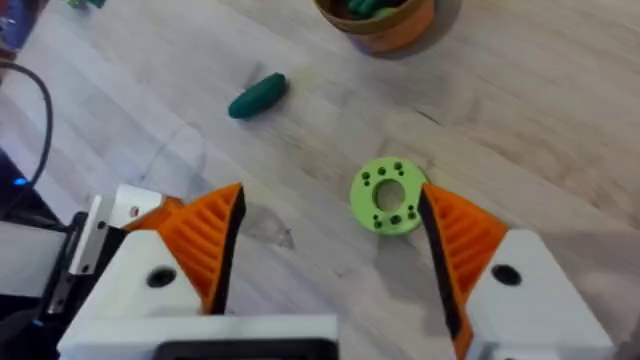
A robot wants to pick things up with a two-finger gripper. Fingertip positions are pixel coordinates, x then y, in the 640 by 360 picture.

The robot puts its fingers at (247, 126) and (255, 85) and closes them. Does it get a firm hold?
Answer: Yes

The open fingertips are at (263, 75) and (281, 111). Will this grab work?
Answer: Yes

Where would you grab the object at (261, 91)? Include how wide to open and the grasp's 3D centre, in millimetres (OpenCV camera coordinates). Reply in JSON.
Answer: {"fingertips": [[248, 85], [270, 122]], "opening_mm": 69, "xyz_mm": [-89, -98, 502]}

